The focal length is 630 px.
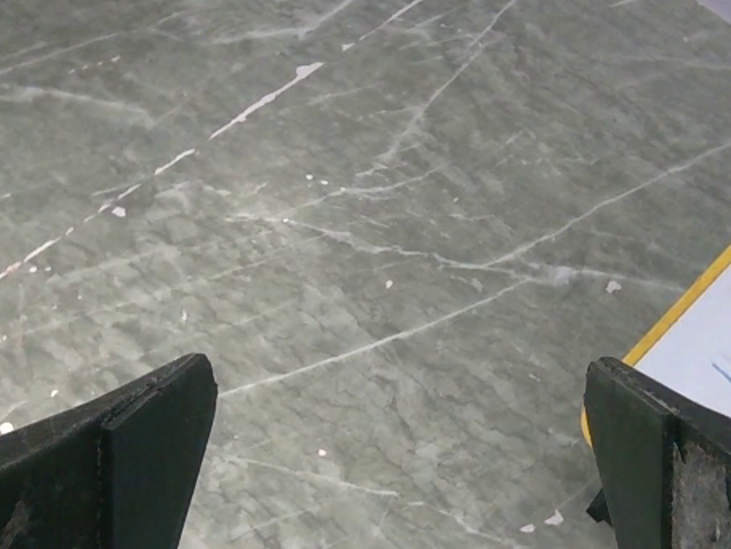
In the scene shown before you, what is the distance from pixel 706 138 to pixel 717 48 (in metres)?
0.091

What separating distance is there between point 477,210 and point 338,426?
0.542ft

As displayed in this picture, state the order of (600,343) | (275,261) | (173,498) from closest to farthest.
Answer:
1. (173,498)
2. (600,343)
3. (275,261)

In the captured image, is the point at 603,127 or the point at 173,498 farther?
the point at 603,127

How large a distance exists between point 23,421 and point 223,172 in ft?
0.617

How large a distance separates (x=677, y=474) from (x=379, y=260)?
307mm

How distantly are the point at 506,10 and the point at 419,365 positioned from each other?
0.974ft

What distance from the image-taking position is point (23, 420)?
1.176ft

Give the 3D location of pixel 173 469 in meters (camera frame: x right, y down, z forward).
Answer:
(-0.037, 0.038, 0.126)

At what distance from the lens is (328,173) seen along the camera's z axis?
42.4 cm

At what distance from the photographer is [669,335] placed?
11.68 inches

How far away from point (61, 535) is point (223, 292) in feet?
1.004

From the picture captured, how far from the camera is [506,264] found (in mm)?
393

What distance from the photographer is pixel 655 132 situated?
435 mm

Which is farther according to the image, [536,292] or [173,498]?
[536,292]

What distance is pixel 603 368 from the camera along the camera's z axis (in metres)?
0.134

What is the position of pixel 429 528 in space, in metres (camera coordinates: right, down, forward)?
(0.034, 0.135, 0.327)

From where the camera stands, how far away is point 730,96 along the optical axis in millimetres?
448

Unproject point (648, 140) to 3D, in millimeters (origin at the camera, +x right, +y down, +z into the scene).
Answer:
(201, -96, 432)

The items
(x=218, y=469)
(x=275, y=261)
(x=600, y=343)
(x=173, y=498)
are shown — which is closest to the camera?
(x=173, y=498)

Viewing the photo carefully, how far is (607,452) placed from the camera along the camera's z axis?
129mm

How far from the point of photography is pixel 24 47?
1.556ft

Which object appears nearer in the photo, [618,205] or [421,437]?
[421,437]
